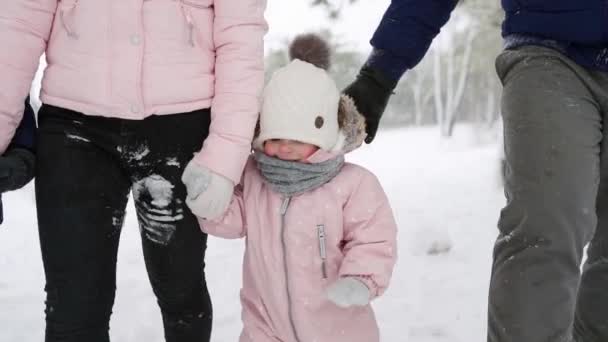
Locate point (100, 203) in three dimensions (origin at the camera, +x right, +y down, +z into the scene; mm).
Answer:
(-578, 92, 1638)

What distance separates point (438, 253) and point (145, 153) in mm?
3055

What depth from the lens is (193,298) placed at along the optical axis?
178 cm

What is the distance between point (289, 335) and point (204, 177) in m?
0.56

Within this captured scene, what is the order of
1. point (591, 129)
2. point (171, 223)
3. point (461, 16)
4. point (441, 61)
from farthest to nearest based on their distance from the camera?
point (441, 61)
point (461, 16)
point (171, 223)
point (591, 129)

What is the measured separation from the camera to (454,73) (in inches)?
1046

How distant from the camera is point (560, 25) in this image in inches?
59.4

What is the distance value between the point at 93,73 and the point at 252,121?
0.45 m

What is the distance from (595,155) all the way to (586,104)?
0.43 ft

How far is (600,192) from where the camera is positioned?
1.68 m

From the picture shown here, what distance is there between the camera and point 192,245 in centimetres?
174

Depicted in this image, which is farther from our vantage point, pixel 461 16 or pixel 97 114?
pixel 461 16

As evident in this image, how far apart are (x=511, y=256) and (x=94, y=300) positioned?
3.69 feet

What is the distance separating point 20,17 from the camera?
5.02ft

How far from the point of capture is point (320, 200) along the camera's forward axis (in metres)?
1.69

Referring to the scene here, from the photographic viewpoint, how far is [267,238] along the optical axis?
1719 millimetres

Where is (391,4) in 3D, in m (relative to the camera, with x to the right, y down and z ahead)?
(0.32, -0.61, 2.10)

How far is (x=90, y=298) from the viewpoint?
5.29 feet

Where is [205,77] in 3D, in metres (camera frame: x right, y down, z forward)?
(-0.28, -0.27, 1.65)

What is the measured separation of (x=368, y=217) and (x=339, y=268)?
183 mm

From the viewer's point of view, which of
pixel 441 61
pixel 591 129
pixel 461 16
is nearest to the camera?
pixel 591 129

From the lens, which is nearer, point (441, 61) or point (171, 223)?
point (171, 223)
